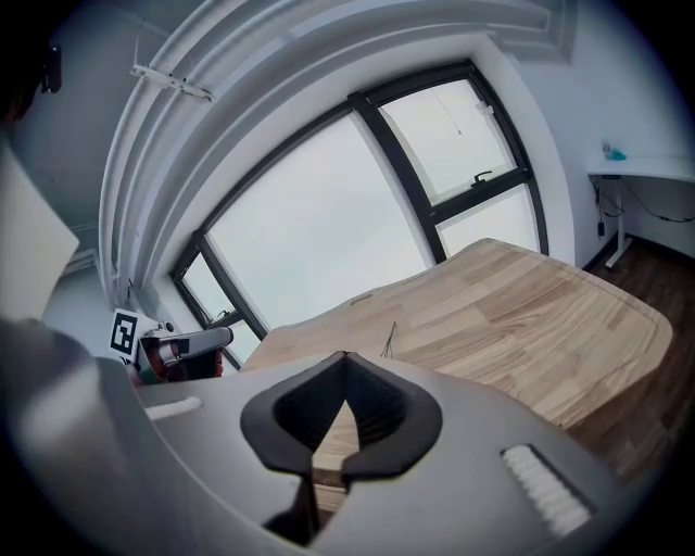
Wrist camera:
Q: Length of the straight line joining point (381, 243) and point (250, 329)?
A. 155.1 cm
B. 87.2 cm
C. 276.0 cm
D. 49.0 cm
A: A
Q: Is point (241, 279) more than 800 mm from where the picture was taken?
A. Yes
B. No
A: A
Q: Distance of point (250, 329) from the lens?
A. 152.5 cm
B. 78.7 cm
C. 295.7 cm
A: A
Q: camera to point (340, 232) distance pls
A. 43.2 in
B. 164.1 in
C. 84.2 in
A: A
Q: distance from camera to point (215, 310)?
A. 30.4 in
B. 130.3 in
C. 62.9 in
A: C
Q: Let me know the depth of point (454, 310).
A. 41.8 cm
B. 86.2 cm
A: A
